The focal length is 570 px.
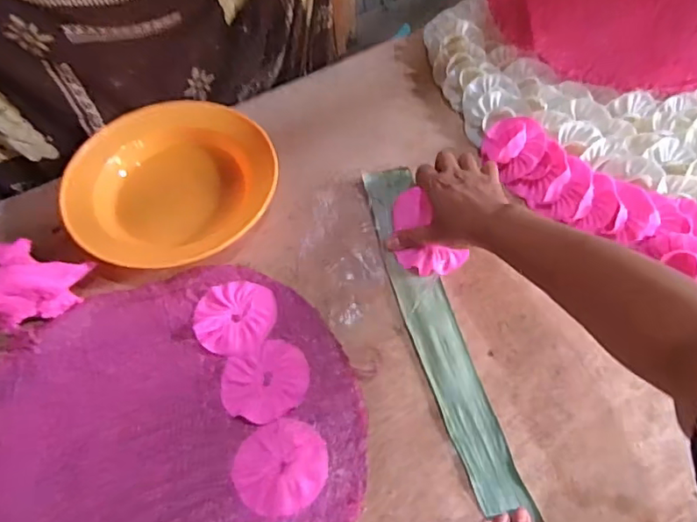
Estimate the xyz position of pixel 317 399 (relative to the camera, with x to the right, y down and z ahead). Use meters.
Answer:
(-0.026, 0.128, 0.538)

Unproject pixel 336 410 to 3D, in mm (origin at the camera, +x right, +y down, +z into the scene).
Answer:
(-9, 137, 532)

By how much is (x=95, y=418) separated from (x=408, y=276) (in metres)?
0.314

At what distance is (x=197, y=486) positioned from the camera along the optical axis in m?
0.499

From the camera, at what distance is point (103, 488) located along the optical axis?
49.8 cm

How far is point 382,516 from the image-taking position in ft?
1.567

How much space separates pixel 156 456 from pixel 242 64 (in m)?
0.452

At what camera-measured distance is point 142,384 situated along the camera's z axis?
547 mm

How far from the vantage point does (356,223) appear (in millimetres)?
622

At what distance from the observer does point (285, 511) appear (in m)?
0.487

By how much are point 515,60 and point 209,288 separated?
1.506 ft

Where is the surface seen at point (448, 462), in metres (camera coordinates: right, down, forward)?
(0.089, 0.175, 0.496)

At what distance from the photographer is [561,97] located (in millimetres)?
645

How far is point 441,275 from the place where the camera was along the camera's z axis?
0.587 meters

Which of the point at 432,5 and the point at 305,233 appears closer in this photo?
the point at 305,233

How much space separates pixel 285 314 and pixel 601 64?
1.585 feet

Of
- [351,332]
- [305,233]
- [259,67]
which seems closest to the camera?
[351,332]

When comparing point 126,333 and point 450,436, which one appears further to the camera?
point 126,333

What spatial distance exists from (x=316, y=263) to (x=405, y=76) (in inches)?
12.01

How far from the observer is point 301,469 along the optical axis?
504mm

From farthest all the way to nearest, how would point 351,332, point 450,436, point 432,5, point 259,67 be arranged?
point 432,5 > point 259,67 > point 351,332 > point 450,436

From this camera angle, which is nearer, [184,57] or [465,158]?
[465,158]

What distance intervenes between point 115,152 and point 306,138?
0.699ft
